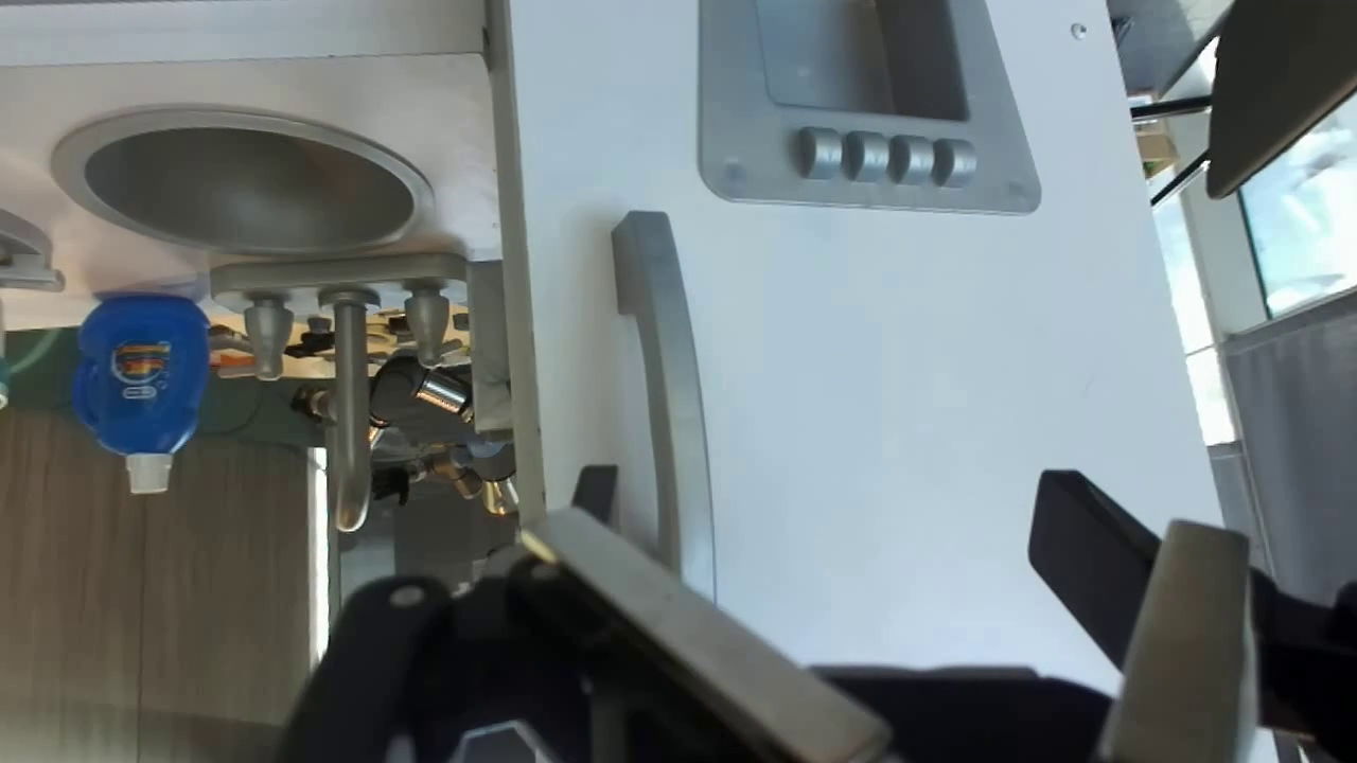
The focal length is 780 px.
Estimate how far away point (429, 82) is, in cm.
30.7
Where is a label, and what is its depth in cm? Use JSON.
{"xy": [141, 364], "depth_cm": 49.0}
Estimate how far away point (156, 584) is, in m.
2.668
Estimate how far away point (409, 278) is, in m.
0.482
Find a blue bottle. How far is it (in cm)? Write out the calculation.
Pixel: (143, 413)
Endpoints: (127, 471), (151, 293)
Span in the image = √((151 - 127)² + (471 - 293)²) = 180 px
Physical span ≈ 11.4 cm
Depth = focal length × physical span / span in the image = 780 × 11.4 / 180 = 49.4 cm
